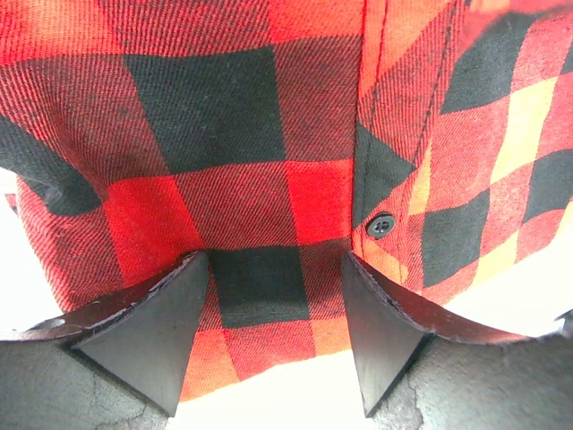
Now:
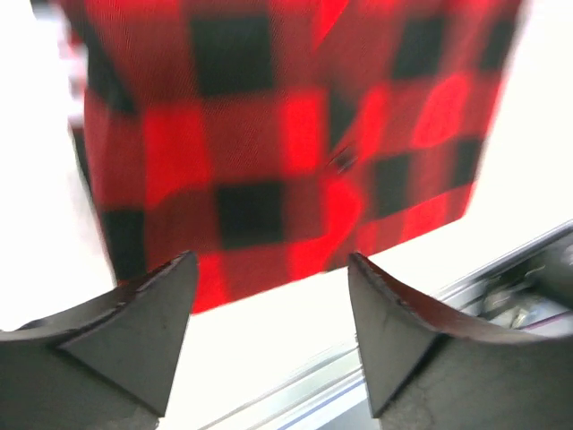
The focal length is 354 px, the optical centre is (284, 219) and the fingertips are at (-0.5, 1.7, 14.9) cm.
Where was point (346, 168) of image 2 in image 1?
[385, 230]
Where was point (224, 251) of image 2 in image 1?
[223, 327]
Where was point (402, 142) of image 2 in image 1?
[463, 183]
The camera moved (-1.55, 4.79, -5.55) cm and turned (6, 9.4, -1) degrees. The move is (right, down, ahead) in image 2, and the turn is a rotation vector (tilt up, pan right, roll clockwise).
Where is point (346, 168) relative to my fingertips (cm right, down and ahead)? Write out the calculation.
Same point in image 1: (385, 230)
Lens distortion: small
With the camera's turn undone = (385, 230) rotated by (-6, -9.4, 1) degrees = (325, 268)
Parallax in y = 268 − 168 = 100 px
Pixels from centre = 268 − 219 = 49 px
Depth = (focal length × move down − pixels from centre × move ahead) / parallax = (354 × 4.79 − 49 × (-5.55)) / 100 = (1695.66 − (-271.95)) / 100 = 1967.61 / 100 = 19.7 cm
Right of the camera = (x − centre x) × depth / focal length = (346 − 284) × 19.7 / 354 = 3.5 cm
Down from the camera = (y − centre y) × depth / focal length = (168 − 219) × 19.7 / 354 = -2.8 cm
From the fingertips = (right, down, depth) − fingertips = (3.5, -2.8, 19.7) − (-0.5, 1.7, 14.9) = (4.0, -4.5, 4.8) cm
If I closed now, would that point be between the fingertips? no
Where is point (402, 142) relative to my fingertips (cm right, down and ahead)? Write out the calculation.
Same point in image 1: (463, 183)
Lens distortion: small
With the camera's turn undone = (463, 183) rotated by (-6, -9.4, 1) degrees = (395, 224)
Parallax in y = 224 − 142 = 82 px
Pixels from centre = 224 − 219 = 5 px
Depth = (focal length × move down − pixels from centre × move ahead) / parallax = (354 × 4.79 − 5 × (-5.55)) / 82 = (1695.66 − (-27.75)) / 82 = 1723.41 / 82 = 21.0 cm
Right of the camera = (x − centre x) × depth / focal length = (402 − 284) × 21.0 / 354 = 7.0 cm
Down from the camera = (y − centre y) × depth / focal length = (142 − 219) × 21.0 / 354 = -4.6 cm
From the fingertips = (right, down, depth) − fingertips = (7.0, -4.6, 21.0) − (-0.5, 1.7, 14.9) = (7.5, -6.3, 6.1) cm
If I closed now, would that point be between the fingertips? no
